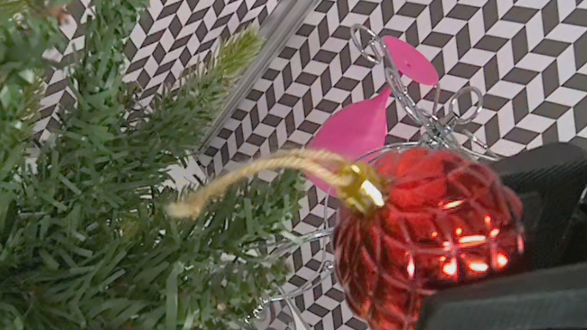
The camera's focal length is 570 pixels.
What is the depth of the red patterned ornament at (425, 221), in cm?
15.5
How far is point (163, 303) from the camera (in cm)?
14.5
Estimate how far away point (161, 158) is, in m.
0.181
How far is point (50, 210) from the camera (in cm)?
16.0
